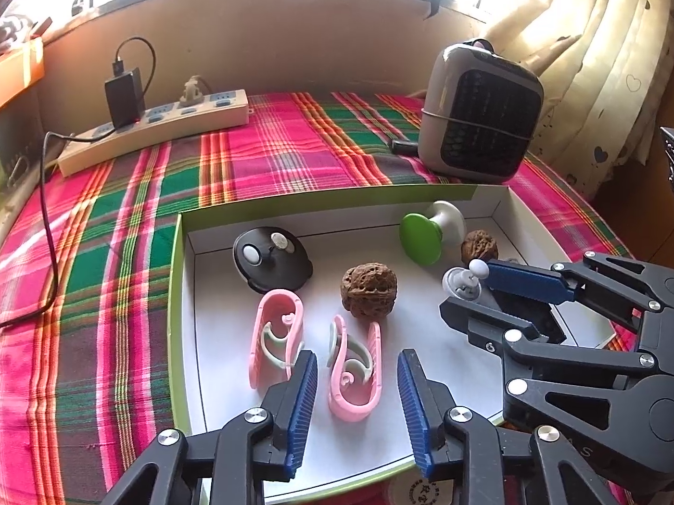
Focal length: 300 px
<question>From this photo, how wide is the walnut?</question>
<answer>Roughly 2.8 centimetres</answer>
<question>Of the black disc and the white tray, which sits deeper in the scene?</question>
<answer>The black disc</answer>
